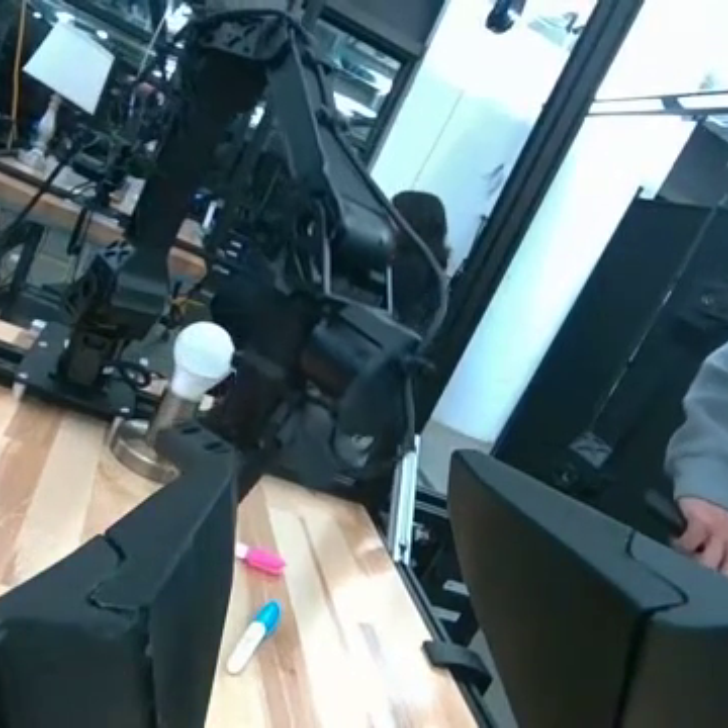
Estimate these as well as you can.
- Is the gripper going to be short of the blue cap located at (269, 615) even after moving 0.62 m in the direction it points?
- no
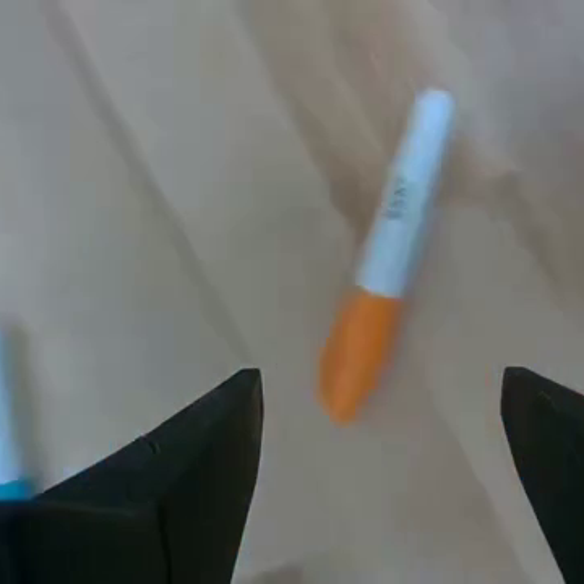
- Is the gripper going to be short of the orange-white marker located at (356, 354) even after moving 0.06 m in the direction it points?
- no
